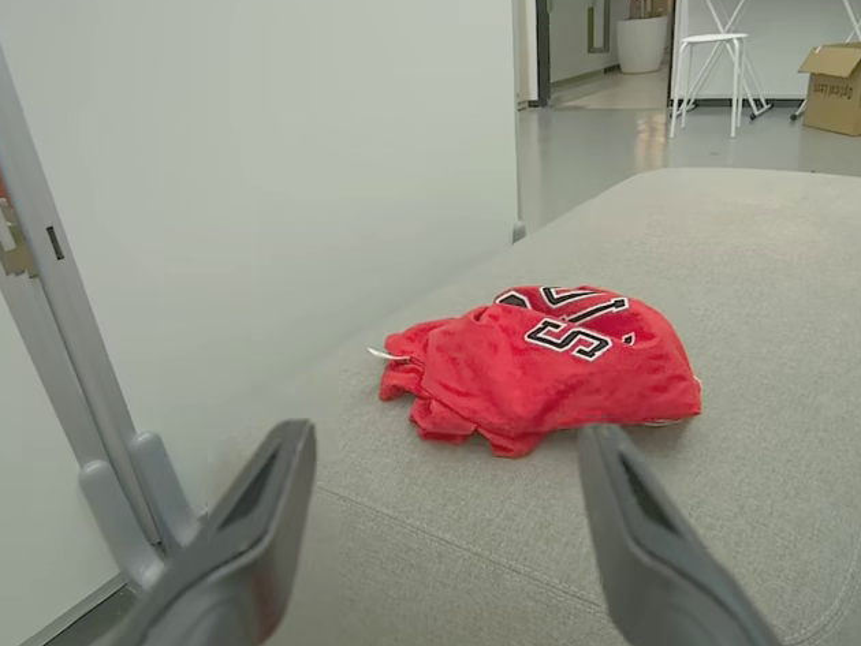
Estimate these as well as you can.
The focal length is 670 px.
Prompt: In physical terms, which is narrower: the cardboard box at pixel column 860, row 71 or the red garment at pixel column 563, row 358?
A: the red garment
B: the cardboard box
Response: A

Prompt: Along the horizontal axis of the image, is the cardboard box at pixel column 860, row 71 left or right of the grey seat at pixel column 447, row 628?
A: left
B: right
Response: B

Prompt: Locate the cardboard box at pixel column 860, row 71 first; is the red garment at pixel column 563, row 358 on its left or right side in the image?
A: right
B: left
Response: B

